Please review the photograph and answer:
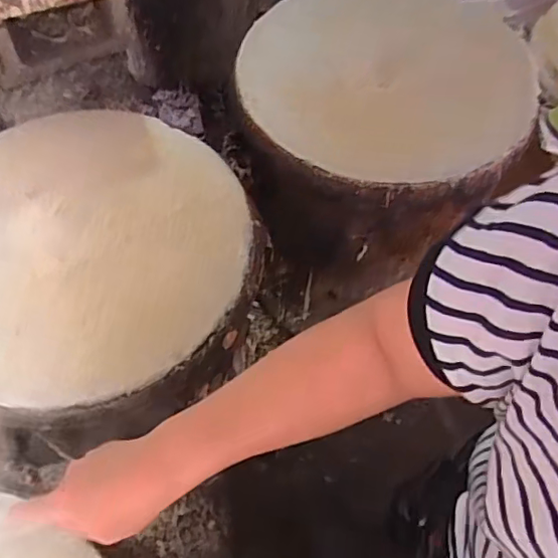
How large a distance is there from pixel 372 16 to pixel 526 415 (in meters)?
0.623

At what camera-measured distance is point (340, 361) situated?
39.1cm

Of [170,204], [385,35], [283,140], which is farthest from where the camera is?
[385,35]

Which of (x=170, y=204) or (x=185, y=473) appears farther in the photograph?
(x=170, y=204)

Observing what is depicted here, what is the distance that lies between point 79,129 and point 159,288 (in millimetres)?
257

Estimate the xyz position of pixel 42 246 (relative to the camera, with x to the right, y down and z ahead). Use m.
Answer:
(-0.250, -0.034, 0.578)

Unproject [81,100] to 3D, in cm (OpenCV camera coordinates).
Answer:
(-37.3, -33.8, 104.8)

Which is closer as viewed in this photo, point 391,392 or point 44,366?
point 391,392

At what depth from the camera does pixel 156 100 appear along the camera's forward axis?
1453 millimetres

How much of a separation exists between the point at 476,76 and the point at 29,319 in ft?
2.083

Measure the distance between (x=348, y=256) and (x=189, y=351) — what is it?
1.094ft

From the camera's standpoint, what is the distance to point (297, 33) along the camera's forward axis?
0.743 metres

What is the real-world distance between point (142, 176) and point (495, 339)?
445 mm

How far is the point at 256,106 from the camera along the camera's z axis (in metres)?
0.691

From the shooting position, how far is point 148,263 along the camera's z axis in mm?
573

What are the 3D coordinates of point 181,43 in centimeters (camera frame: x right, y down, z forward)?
(-23.1, -55.4, 132.7)

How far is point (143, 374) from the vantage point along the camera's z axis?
0.524 meters

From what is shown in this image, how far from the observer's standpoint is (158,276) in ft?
1.865

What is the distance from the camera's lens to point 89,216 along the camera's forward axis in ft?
1.957

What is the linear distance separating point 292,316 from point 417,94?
443 mm

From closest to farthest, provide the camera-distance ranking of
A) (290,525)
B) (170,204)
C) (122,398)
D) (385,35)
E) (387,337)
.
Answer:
(387,337)
(122,398)
(170,204)
(385,35)
(290,525)

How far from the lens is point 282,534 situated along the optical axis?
1165mm

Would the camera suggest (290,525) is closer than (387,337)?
No
